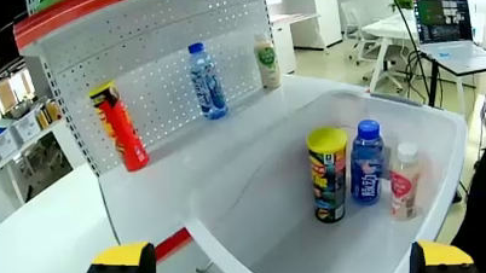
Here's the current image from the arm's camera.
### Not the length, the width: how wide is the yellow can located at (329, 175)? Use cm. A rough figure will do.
approx. 6 cm

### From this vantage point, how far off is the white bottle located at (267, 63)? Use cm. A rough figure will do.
approx. 75 cm

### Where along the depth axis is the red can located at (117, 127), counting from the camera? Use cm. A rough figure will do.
approx. 47 cm

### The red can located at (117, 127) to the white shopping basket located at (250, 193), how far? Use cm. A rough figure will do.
approx. 32 cm

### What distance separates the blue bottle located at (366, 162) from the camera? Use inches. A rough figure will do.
approx. 18 in

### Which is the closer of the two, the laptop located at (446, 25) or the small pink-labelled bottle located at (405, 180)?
the small pink-labelled bottle

